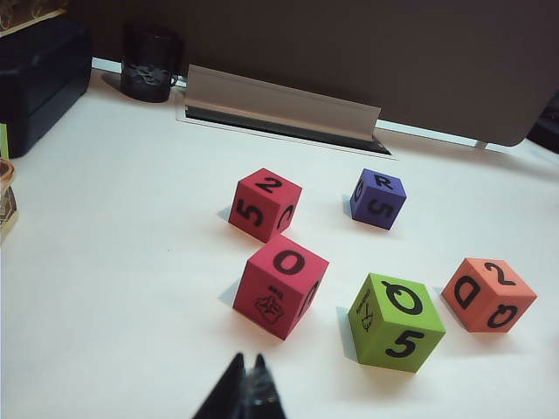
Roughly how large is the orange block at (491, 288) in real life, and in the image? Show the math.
Real span: about 7.3 cm
Edges: (460, 320), (512, 268)
Apparent span = sqrt((512 - 460)^2 + (320 - 268)^2) = 74 px
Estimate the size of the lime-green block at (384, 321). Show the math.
Real span: about 8.0 cm
Edges: (348, 314), (444, 333)
Apparent span = sqrt((444 - 348)^2 + (333 - 314)^2) = 98 px
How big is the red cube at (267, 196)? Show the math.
Real span: about 6.8 cm
Edges: (249, 233), (278, 175)
Apparent span = sqrt((278 - 249)^2 + (233 - 175)^2) = 65 px
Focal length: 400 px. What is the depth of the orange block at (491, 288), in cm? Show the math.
Depth = focal length * real span / apparent span = 400 * 7.3 / 74 = 39.5 cm
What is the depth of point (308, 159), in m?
0.613
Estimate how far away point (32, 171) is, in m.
0.393
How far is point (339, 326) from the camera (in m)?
0.336
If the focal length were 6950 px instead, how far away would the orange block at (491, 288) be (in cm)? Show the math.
Depth = focal length * real span / apparent span = 6950 * 7.3 / 74 = 685.6 cm
